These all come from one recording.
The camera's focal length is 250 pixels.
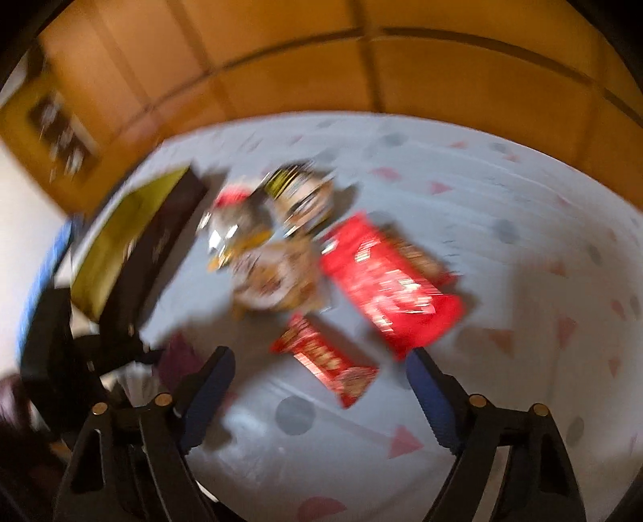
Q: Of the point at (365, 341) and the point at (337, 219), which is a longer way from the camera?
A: The point at (337, 219)
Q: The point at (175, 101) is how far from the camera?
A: 49.5 cm
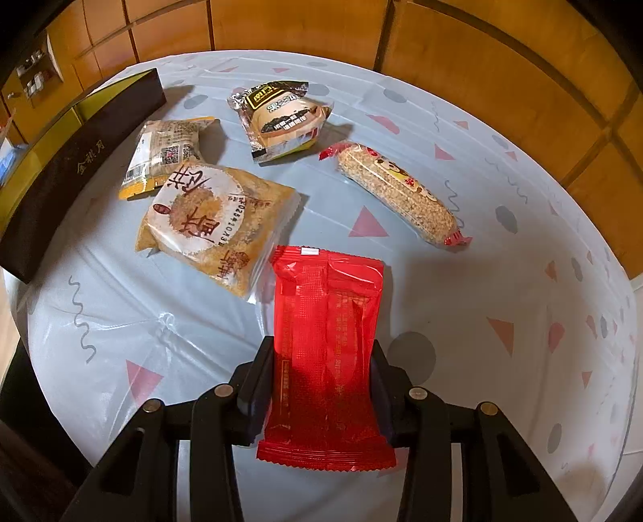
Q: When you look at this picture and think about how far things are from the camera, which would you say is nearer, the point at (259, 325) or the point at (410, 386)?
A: The point at (410, 386)
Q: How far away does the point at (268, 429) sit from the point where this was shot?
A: 8.9 cm
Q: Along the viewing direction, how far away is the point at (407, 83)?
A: 25.9 cm
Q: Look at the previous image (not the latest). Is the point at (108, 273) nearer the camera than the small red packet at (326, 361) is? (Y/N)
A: N
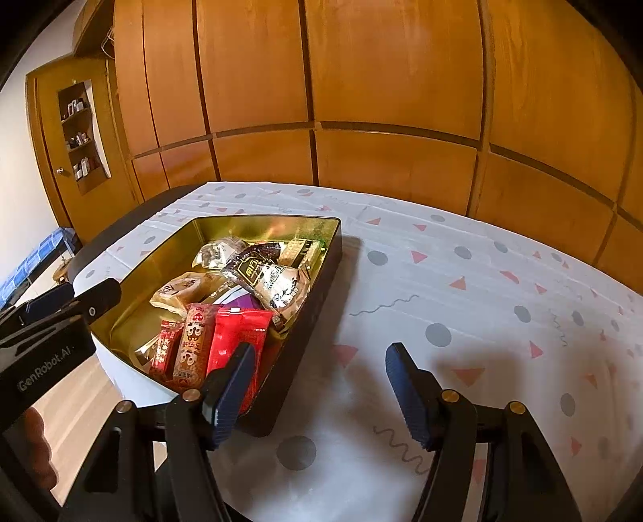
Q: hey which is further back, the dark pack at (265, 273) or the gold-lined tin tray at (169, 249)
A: The gold-lined tin tray
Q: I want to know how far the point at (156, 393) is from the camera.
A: 19.6 cm
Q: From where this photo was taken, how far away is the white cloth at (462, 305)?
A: 26.3 cm
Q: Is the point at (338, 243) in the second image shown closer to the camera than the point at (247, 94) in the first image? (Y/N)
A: Y
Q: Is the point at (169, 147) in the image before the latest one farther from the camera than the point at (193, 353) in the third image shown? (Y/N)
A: N
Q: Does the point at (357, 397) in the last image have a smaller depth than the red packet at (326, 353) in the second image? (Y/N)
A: N
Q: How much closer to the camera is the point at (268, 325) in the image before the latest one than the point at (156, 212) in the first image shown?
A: 14.0 cm
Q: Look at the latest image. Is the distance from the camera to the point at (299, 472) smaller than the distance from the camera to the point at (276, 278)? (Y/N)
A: Y
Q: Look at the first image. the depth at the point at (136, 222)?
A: 42.1 cm
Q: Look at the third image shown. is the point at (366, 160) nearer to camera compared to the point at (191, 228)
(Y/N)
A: N
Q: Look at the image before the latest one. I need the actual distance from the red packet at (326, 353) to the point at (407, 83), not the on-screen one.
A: 37.7 cm
